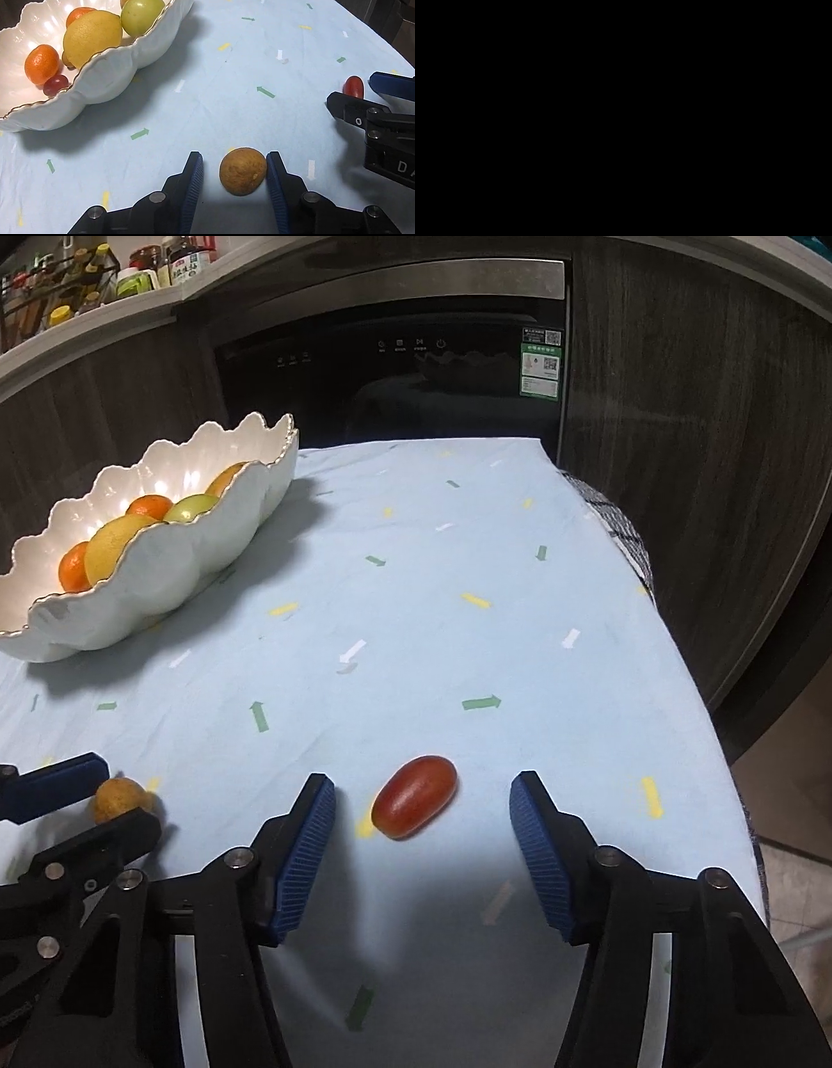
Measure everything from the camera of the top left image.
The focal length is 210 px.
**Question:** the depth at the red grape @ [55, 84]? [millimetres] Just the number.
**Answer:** 147

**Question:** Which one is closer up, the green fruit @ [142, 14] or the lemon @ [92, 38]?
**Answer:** lemon

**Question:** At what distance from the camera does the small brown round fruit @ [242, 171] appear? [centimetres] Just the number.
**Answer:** 10.7

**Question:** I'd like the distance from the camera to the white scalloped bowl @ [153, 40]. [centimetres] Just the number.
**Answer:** 13.2

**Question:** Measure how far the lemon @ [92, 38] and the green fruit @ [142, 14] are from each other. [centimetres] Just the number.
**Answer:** 5.3

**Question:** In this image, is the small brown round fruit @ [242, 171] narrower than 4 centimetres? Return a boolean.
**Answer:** true

